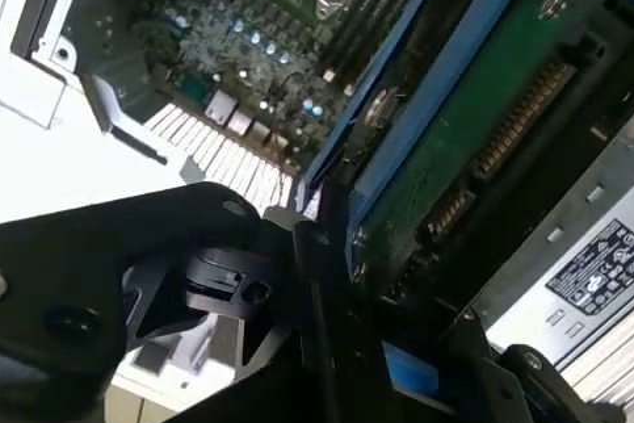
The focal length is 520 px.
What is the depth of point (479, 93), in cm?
11.0
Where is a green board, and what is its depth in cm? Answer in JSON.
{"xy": [516, 49], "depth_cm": 10.4}
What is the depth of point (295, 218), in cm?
12.9
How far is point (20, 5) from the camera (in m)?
0.278
